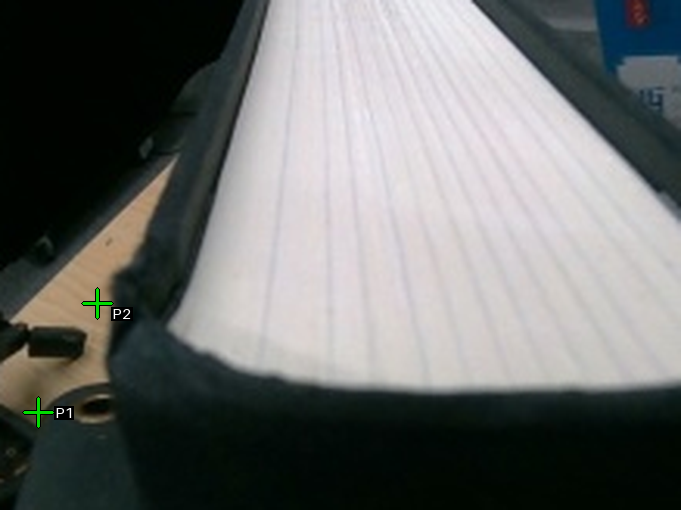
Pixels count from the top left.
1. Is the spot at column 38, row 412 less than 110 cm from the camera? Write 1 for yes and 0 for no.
1
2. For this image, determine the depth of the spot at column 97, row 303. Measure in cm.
about 55.9 cm
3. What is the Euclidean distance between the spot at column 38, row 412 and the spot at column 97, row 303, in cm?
about 10.3 cm
